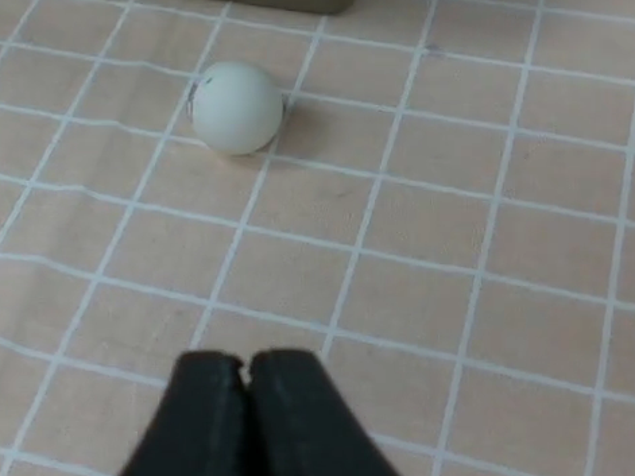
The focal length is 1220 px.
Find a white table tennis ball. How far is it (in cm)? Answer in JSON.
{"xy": [237, 97], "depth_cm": 50.1}
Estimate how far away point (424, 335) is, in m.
0.451
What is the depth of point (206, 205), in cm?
50.8
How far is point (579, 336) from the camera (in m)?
0.444
